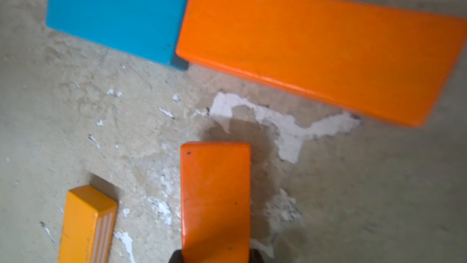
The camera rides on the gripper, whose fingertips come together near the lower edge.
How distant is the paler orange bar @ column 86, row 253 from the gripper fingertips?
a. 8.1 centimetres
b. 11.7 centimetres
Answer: a
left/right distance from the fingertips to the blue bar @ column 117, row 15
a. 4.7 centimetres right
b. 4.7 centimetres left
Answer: b
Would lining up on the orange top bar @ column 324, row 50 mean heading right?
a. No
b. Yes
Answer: b
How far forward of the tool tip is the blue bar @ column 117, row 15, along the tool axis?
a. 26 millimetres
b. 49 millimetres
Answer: b
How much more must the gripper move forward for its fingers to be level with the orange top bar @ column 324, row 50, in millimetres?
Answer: 10 millimetres
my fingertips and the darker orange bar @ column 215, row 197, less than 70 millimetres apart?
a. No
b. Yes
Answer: b
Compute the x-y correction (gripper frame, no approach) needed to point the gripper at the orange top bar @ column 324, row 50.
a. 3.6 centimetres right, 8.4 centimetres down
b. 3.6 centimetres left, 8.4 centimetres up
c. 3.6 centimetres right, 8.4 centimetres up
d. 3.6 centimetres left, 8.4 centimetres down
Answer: c
